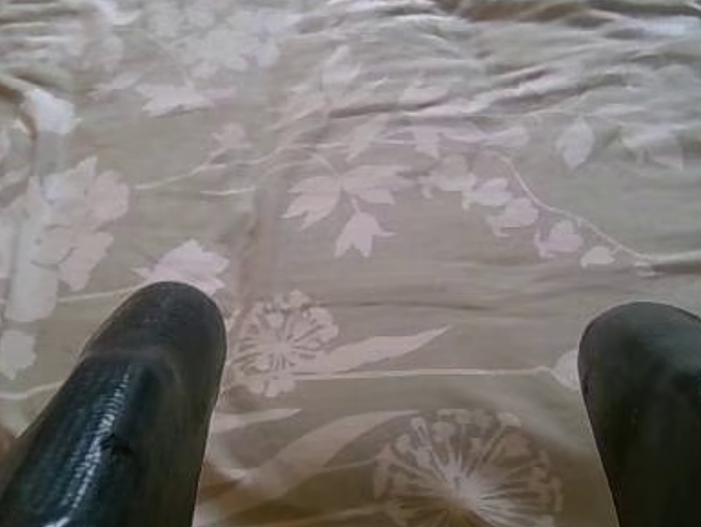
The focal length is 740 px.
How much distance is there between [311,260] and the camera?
0.413 metres

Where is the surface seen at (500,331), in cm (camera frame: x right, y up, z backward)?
(7.5, -3.5, -36.8)

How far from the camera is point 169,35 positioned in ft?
1.807

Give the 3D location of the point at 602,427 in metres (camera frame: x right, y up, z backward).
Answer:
(0.033, -0.022, -0.096)

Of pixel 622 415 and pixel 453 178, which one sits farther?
pixel 453 178

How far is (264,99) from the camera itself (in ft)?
1.623

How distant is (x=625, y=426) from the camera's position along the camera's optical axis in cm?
8.8

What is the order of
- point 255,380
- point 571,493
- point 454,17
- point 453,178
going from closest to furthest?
point 571,493 → point 255,380 → point 453,178 → point 454,17

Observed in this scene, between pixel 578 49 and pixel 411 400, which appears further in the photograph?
pixel 578 49

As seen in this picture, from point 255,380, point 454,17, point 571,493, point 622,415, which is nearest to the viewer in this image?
point 622,415

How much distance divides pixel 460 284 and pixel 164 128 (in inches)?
9.28

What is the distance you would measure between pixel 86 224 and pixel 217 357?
38.4 cm

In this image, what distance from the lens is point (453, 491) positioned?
13.54 inches

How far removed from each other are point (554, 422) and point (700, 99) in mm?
222

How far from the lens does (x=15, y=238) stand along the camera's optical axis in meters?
0.457

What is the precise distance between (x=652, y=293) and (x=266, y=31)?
1.077ft

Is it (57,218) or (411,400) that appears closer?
(411,400)

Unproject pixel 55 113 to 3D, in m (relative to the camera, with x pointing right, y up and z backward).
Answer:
(-0.211, 0.106, -0.521)

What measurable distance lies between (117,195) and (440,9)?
25.5 centimetres

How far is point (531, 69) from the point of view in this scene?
0.468m

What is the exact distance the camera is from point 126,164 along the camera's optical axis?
48.1 centimetres

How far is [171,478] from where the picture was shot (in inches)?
2.96

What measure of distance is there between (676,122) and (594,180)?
2.52 inches
